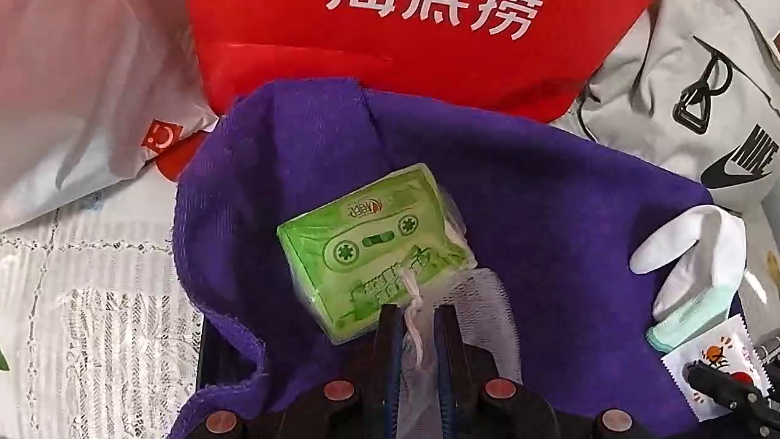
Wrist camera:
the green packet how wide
A gripper closing on the green packet needs an opening of about 2.0 inches.

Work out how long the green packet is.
Measured along its longest side, the green packet is about 2.9 inches.

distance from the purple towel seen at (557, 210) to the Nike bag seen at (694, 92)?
The straight-line distance between the purple towel seen at (557, 210) and the Nike bag seen at (694, 92) is 5.6 inches.

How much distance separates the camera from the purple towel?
The range from the camera to the purple towel is 8.7 inches.

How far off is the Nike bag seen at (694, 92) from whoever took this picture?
Looking through the camera, the Nike bag seen at (694, 92) is about 8.1 inches away.

